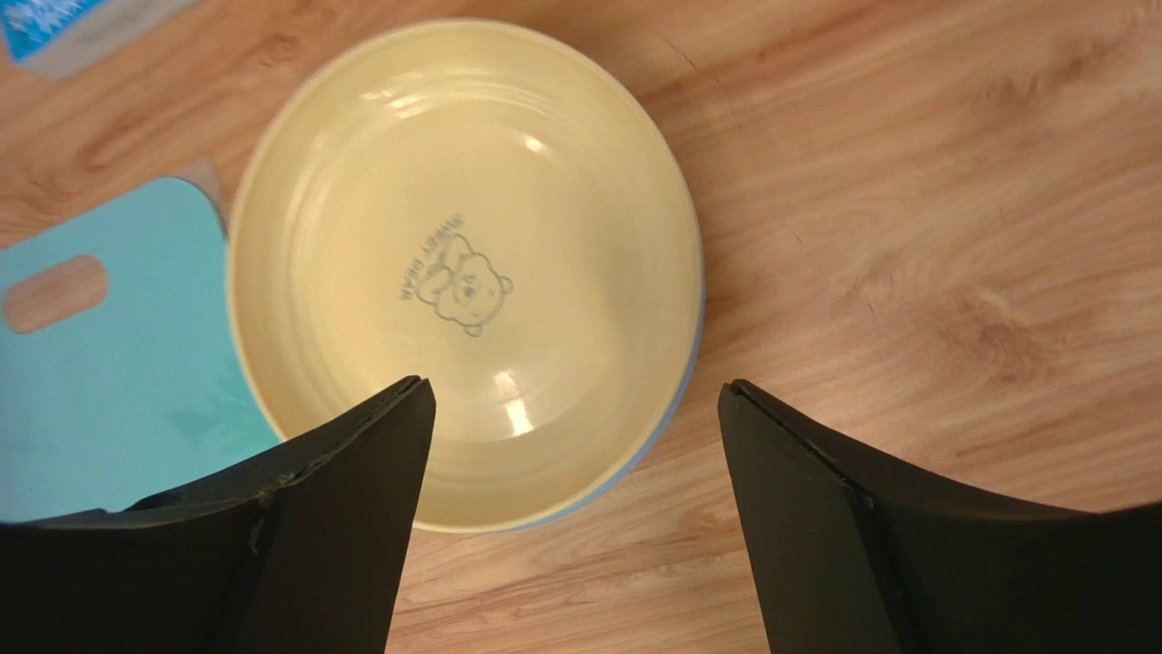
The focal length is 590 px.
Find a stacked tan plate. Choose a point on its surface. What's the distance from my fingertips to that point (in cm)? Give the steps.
Where the fingertips would meet: at (570, 392), depth ≈ 14.9 cm
Stacked tan plate: at (464, 272), depth ≈ 26.4 cm
Forward = object depth - fingertip depth = 26.4 - 14.9 = 11.5 cm
Right of the fingertips ≈ -4.9 cm
Down from the fingertips ≈ -4.1 cm
Distance = sqrt(forward^2 + right^2 + down^2) = sqrt(11.5^2 + (-4.9)^2 + (-4.1)^2) = 13.2 cm
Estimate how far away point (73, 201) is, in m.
0.328
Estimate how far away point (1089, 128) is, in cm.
21.6
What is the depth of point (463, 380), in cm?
26.6
